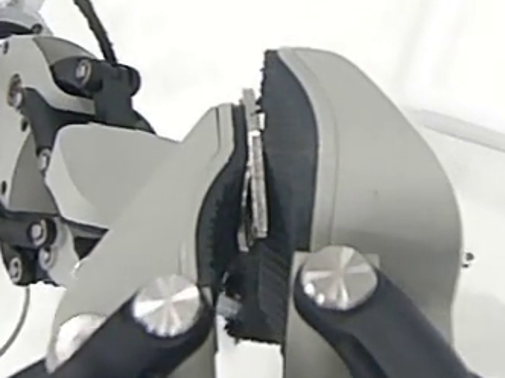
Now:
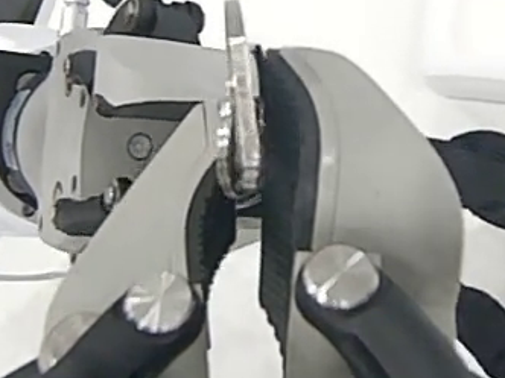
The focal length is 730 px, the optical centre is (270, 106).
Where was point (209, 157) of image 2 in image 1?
moved
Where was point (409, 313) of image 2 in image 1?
on the gripper
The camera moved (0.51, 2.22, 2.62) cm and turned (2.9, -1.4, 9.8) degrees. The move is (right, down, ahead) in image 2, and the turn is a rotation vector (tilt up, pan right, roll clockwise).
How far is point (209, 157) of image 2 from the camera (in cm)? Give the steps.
Match in image 1: it moved, so can't triangulate
Depth ≈ 11.3 cm
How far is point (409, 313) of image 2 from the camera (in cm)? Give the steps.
Match in image 1: it moves with the camera, so can't triangulate
Depth ≈ 8.2 cm
